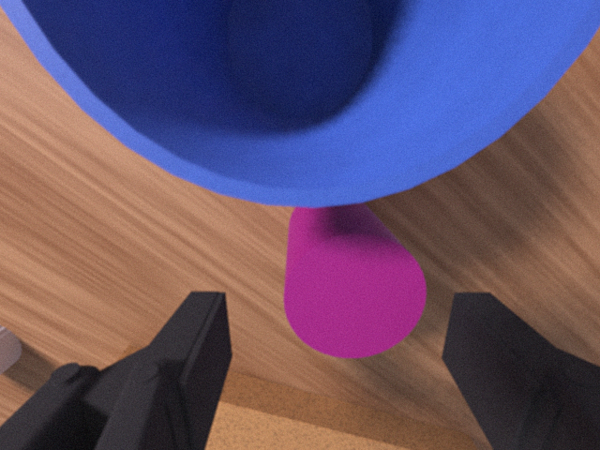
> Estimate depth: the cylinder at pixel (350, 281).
about 86 mm
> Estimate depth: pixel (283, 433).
about 161 mm
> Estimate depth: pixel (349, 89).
about 125 mm
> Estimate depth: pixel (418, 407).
about 185 mm
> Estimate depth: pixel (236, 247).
about 151 mm
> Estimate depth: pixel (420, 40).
about 85 mm
